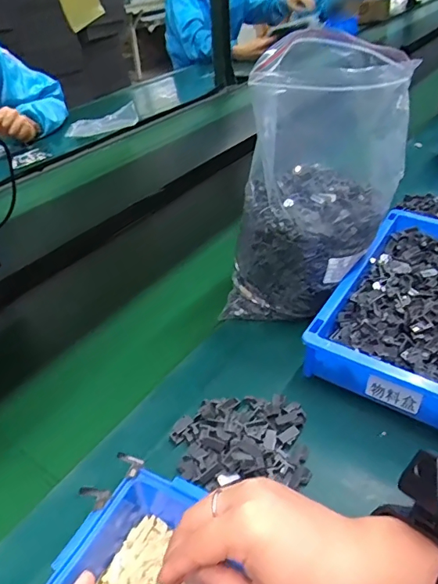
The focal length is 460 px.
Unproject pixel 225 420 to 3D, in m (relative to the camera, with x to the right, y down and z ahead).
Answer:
(0.006, 0.123, 0.443)

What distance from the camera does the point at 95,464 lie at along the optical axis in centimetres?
43.3

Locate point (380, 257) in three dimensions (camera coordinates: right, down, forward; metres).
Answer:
(0.217, -0.047, 0.620)

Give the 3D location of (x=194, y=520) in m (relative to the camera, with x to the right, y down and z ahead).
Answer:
(-0.015, 0.138, 0.278)

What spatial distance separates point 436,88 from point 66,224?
1068 mm

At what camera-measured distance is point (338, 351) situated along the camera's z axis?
0.446 meters

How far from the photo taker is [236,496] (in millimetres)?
268

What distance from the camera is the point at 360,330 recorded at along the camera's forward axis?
504 millimetres

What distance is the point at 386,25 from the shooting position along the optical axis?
2.450 metres

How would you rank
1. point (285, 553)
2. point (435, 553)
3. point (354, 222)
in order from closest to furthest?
1. point (285, 553)
2. point (435, 553)
3. point (354, 222)

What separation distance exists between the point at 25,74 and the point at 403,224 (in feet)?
3.824

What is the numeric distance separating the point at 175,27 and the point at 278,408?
1.980 meters

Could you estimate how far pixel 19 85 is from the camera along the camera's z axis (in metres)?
1.308

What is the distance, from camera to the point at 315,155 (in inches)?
22.92

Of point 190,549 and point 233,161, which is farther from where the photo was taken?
point 233,161

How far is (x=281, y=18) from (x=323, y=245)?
198.2 cm

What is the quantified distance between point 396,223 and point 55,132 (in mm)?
989

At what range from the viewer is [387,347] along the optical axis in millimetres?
483

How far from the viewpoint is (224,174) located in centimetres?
92.4

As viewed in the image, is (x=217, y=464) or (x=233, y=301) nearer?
(x=217, y=464)

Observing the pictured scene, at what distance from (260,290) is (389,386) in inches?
7.30

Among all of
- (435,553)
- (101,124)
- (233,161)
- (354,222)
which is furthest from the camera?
(101,124)
